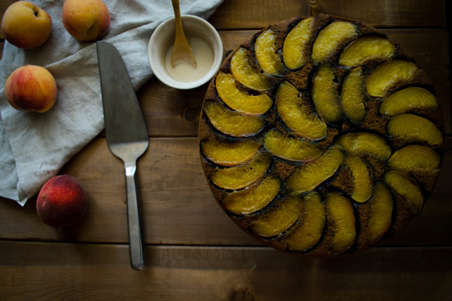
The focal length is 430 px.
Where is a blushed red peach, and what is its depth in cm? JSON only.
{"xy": [31, 89], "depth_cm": 49.2}
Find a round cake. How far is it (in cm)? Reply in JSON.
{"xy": [320, 136], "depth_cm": 43.2}
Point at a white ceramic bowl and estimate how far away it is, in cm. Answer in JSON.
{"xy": [168, 41], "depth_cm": 51.7}
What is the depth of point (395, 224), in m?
0.434
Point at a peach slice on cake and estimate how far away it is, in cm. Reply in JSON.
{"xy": [340, 222], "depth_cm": 42.4}
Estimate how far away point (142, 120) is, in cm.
52.1
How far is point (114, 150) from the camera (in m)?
0.522
